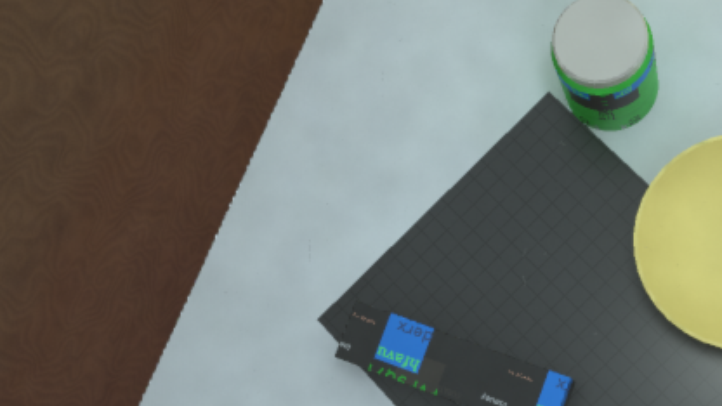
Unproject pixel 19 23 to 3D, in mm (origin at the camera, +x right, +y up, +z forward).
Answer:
(-261, 138, 953)

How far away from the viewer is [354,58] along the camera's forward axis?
1097 mm

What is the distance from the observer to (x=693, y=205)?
976 millimetres

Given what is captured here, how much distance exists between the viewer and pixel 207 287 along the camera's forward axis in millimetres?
1087

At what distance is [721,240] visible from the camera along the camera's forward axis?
967mm

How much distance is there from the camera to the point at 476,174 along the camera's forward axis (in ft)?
3.415

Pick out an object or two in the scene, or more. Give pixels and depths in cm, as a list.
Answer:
- box [455,370]: 96.7 cm
- jar [606,61]: 90.2 cm

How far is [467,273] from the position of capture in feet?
3.358

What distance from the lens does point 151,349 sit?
1.343 meters

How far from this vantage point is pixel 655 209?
96.6 cm

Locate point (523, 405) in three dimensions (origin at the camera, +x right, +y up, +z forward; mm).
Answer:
(128, -160, 946)
